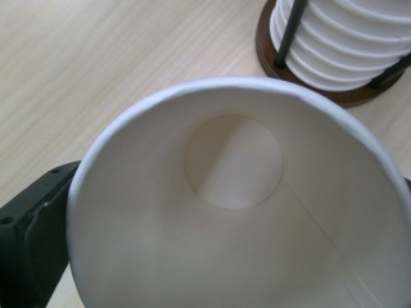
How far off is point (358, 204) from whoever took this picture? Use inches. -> About 3.1 inches.
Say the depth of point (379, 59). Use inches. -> I'd say 6.3 inches.
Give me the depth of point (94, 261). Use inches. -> Looks like 3.0 inches.
